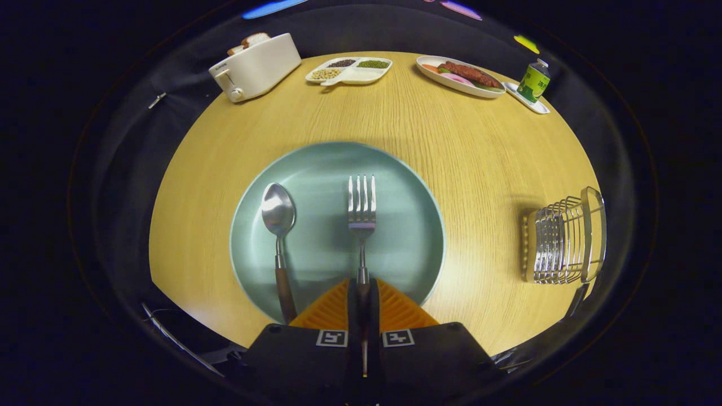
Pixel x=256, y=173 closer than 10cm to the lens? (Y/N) N.
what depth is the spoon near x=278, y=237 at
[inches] About 6.5in.
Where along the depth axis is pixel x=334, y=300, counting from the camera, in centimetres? About 10.6cm.
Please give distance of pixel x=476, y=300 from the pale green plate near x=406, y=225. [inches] About 4.4in.
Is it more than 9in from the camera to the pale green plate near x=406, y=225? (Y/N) N.
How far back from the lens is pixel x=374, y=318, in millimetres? About 86mm.
